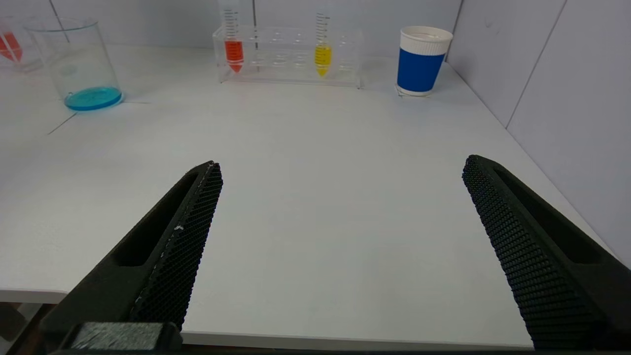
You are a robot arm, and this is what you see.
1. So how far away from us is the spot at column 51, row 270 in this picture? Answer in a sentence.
In camera coordinates, the spot at column 51, row 270 has a depth of 24.1 centimetres.
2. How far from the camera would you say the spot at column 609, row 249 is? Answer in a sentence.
The range from the camera to the spot at column 609, row 249 is 27.9 centimetres.
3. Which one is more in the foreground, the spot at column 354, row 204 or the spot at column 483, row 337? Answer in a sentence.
The nearer to the camera, of the spot at column 354, row 204 and the spot at column 483, row 337, is the spot at column 483, row 337.
